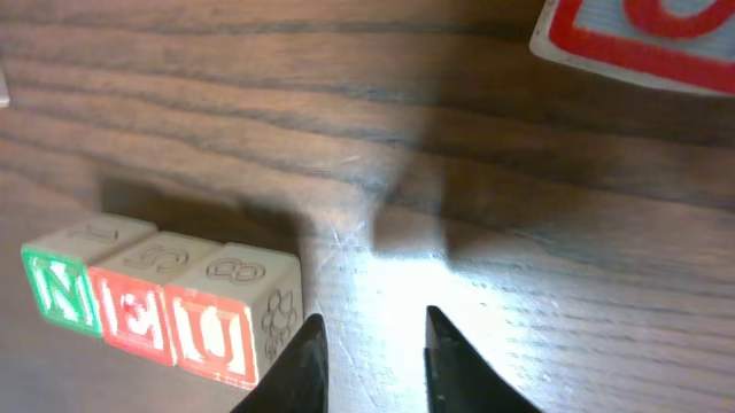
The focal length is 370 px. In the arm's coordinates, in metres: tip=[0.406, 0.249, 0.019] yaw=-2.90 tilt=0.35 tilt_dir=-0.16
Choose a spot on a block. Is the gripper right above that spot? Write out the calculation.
Block: pixel (57, 256)
Going straight down, the gripper lands at: (391, 290)
Error right in the image ≈ -0.105 m
Error up in the image ≈ 0.009 m
Image right, in the arm's axes = (cos(yaw), sin(yaw)) = (cos(-2.90), sin(-2.90)) = (-0.971, -0.239)
Image up, in the arm's axes = (-sin(yaw), cos(yaw)) = (0.239, -0.971)
Move = error right × image right + error up × image up = -0.105 × (-0.971, -0.239) + 0.009 × (0.239, -0.971) = (0.104, 0.016) m
New position = tip + move = (0.406, 0.249) + (0.104, 0.016) = (0.510, 0.265) m
Distance to move = √(0.104² + 0.016²) = 0.105 m
Lined up (within 0.02 m)? 0.105 ≥ 0.02, so no
